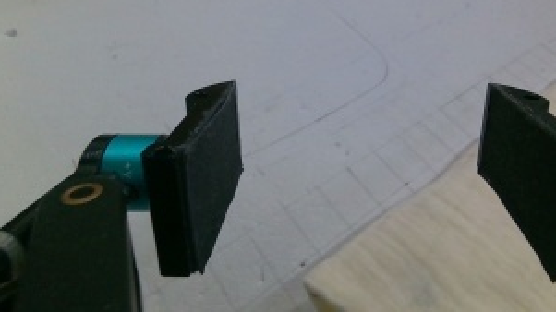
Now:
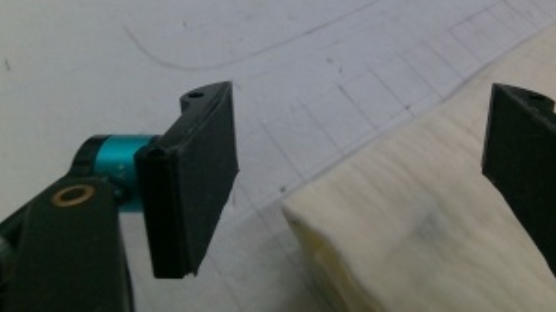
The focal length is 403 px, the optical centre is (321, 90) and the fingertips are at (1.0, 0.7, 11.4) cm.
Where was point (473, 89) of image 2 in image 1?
[461, 168]
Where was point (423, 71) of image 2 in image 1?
[420, 149]
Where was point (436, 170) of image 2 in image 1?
[430, 246]
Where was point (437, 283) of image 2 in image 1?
out of view
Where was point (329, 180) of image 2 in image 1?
[341, 256]
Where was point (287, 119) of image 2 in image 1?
[304, 200]
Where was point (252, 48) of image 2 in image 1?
[272, 137]
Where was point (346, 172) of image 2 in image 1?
[355, 250]
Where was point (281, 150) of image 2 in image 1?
[300, 228]
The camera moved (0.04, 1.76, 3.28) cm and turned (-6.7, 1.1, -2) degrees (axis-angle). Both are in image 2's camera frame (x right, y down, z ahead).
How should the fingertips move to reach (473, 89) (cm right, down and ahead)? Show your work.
Match in image 1: (461, 168)
Lens distortion: small
Without the rotation = (461, 168) rotated by (6.7, -1.1, 2) degrees = (448, 124)
Parallax in y = 124 - 89 = 35 px
Pixels from centre = 124 - 90 = 34 px
Depth = (focal length * move down - pixels from centre * move ahead) / parallax = (403 * 1.76 - 34 * 3.28) / 35 = (709.28 - 111.52) / 35 = 597.76 / 35 = 17.1 cm
Right of the camera = (x - centre x) * depth / focal length = (473 - 321) * 17.1 / 403 = 6.4 cm
Down from the camera = (y - centre y) * depth / focal length = (89 - 90) * 17.1 / 403 = 0.0 cm
Offset = (right, down, depth) - fingertips = (6.4, 0.0, 17.1) - (1.0, 0.7, 11.4) = (5.4, -0.7, 5.7) cm
Between the fingers? no
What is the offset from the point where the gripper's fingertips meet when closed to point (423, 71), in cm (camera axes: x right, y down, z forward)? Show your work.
Match in image 1: (420, 149)
Lens distortion: small
Without the rotation = (420, 149) rotated by (6.7, -1.1, 2) degrees = (410, 105)
Parallax in y = 105 - 71 = 34 px
Pixels from centre = 105 - 90 = 15 px
Depth = (focal length * move down - pixels from centre * move ahead) / parallax = (403 * 1.76 - 15 * 3.28) / 34 = (709.28 - 49.2) / 34 = 660.08 / 34 = 19.4 cm
Right of the camera = (x - centre x) * depth / focal length = (423 - 321) * 19.4 / 403 = 4.9 cm
Down from the camera = (y - centre y) * depth / focal length = (71 - 90) * 19.4 / 403 = -0.9 cm
Offset = (right, down, depth) - fingertips = (4.9, -0.9, 19.4) - (1.0, 0.7, 11.4) = (3.9, -1.6, 8.0) cm
Between the fingers? no
